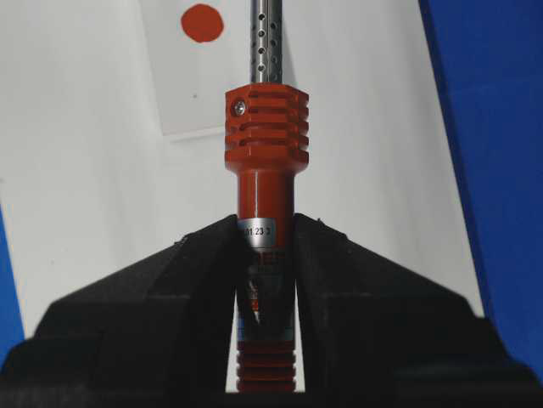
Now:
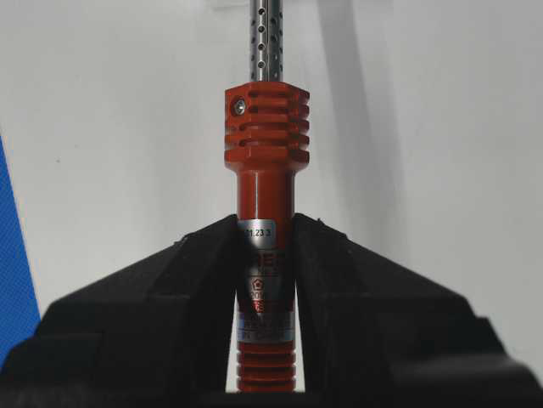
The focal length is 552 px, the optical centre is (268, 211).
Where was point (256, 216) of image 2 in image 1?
moved
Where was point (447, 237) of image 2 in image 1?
hidden
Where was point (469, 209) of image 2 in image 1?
hidden
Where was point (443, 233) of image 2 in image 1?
hidden
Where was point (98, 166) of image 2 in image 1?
[92, 267]
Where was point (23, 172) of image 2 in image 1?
[31, 275]
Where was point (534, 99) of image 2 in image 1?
[432, 197]
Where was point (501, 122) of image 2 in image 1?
[409, 216]
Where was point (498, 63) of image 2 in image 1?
[400, 172]
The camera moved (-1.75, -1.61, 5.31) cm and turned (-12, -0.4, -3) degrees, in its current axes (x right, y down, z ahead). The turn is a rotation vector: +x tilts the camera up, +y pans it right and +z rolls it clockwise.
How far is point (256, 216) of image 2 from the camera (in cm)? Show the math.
Same point in image 1: it moved, so can't triangulate
Estimated depth: about 15.2 cm
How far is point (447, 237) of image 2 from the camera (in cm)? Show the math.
Same point in image 1: hidden, so can't triangulate
Estimated depth: about 21.7 cm
